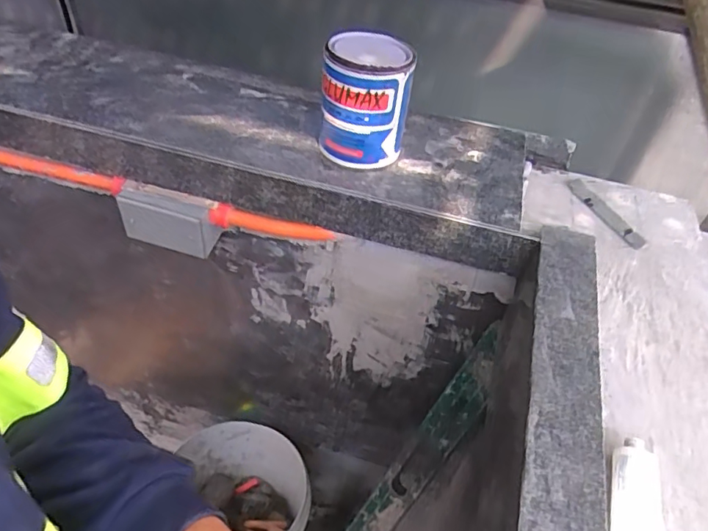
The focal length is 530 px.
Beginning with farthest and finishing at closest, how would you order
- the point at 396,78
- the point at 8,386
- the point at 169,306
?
1. the point at 169,306
2. the point at 396,78
3. the point at 8,386

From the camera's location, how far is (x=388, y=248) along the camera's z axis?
0.672 meters

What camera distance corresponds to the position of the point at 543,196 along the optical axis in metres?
0.662

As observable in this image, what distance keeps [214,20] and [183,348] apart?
0.599m

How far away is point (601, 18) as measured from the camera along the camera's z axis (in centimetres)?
76.8

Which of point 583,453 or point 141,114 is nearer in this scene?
point 583,453

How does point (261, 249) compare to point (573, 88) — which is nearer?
point (261, 249)

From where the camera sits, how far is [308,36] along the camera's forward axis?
2.734 feet

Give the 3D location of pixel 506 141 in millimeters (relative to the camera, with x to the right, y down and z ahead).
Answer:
(205, -167, 709)

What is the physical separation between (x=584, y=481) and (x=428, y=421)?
406mm

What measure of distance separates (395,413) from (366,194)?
0.501m

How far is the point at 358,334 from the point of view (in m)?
0.827

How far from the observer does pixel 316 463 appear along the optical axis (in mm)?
1216

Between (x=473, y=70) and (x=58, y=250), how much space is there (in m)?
0.775

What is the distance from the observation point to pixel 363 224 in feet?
2.055

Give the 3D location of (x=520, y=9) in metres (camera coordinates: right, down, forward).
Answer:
(0.247, -0.381, 0.782)

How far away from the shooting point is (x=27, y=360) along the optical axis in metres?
0.319

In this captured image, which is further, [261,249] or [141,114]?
[261,249]

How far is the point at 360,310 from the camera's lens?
77.7cm

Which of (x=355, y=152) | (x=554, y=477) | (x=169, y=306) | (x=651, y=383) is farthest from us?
(x=169, y=306)

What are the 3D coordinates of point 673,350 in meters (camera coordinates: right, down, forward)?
(0.310, 0.083, 0.512)

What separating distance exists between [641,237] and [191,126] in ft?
1.813

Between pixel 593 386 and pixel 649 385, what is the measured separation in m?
0.075
